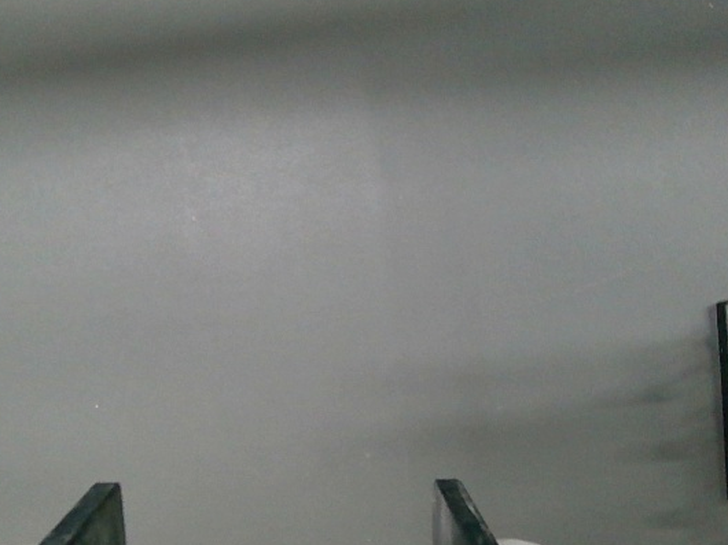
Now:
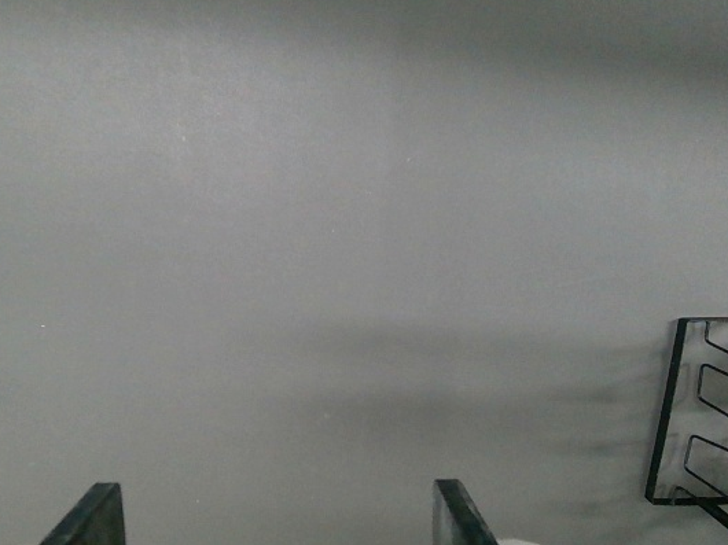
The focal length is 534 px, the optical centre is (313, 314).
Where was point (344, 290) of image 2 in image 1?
[362, 330]
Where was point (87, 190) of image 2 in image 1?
[117, 279]
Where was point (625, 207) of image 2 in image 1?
[629, 202]
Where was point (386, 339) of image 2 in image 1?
[413, 371]
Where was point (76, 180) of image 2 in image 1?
[107, 272]
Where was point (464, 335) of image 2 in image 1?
[490, 355]
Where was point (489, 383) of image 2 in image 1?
[526, 400]
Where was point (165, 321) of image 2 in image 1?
[202, 386]
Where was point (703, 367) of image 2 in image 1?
out of view
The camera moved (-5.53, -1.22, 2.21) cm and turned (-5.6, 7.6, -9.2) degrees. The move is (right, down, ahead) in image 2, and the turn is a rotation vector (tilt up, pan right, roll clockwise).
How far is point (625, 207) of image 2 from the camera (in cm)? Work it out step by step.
Same point in image 1: (629, 202)
Lens distortion: small
Without the rotation = (629, 202) rotated by (5.6, -7.6, 9.2) degrees = (562, 201)
Shift in x = 562 - 625 = -63 px
Pixels from centre = 562 - 313 = 249 px
Depth = (focal length × move right - pixels from centre × move ahead) / shift = (534 × (-5.53) - 249 × 2.21) / (-63) = (-2953.02 - 550.29) / (-63) = -3503.31 / (-63) = 55.6 cm
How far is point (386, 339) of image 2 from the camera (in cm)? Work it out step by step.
Same point in image 1: (413, 371)
Lens distortion: small
Without the rotation = (413, 371) rotated by (5.6, -7.6, 9.2) degrees = (335, 328)
Shift in x = 335 - 386 = -51 px
Pixels from centre = 335 - 313 = 22 px
Depth = (focal length × move right - pixels from centre × move ahead) / shift = (534 × (-5.53) - 22 × 2.21) / (-51) = (-2953.02 - 48.62) / (-51) = -3001.64 / (-51) = 58.9 cm
